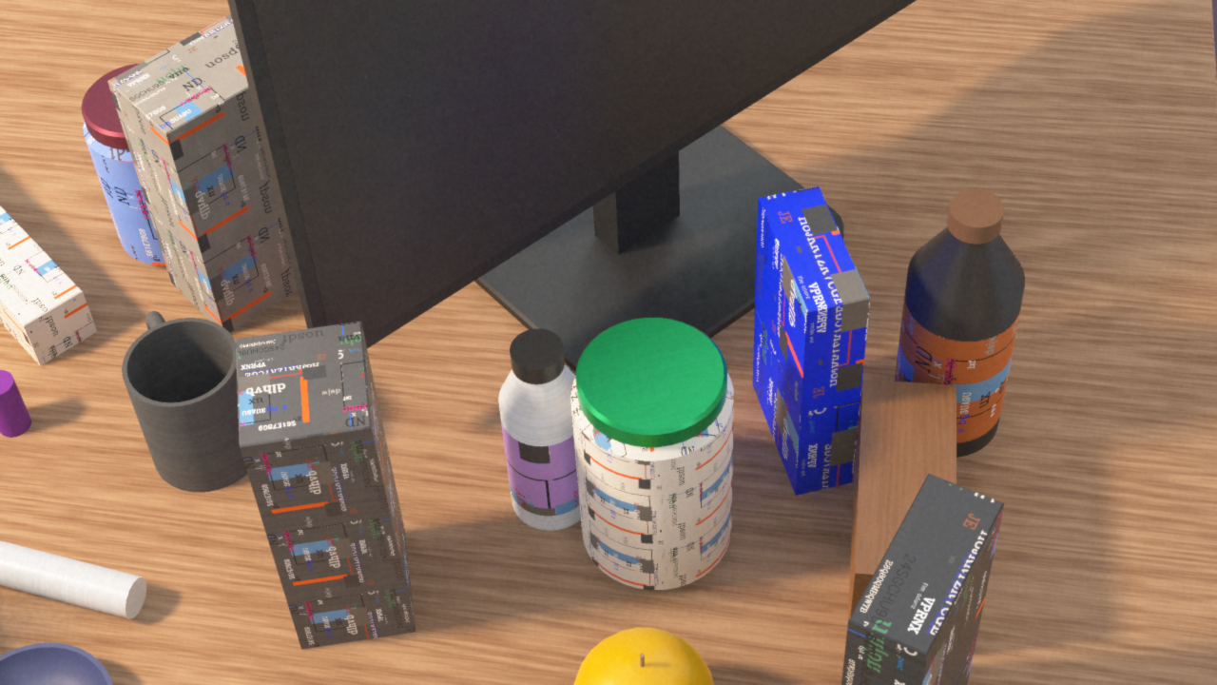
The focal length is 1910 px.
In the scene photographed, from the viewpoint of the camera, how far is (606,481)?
1.046 meters

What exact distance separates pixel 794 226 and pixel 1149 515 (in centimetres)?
28.4

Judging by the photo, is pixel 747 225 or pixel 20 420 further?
pixel 747 225

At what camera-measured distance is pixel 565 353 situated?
122.8 cm

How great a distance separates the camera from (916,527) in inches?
36.02

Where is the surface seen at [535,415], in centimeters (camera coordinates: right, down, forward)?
(-4.1, 4.1, 107.1)

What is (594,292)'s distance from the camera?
1260 millimetres

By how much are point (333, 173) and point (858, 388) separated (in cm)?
32.1

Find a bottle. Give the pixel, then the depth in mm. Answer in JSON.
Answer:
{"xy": [540, 432], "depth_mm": 1077}

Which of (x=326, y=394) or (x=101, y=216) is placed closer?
(x=326, y=394)

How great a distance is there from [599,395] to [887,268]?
0.328 metres

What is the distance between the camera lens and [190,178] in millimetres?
1156

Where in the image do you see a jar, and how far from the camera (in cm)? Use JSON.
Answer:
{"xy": [654, 452], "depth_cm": 101.7}

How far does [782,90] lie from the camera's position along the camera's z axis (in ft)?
4.575

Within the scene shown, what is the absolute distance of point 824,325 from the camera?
1.043 metres

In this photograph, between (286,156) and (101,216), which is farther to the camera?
(101,216)

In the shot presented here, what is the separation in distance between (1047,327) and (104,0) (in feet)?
2.524

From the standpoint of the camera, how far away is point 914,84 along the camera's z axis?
1394 mm

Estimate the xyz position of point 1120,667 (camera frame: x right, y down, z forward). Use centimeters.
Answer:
(28.8, 18.3, 107.5)
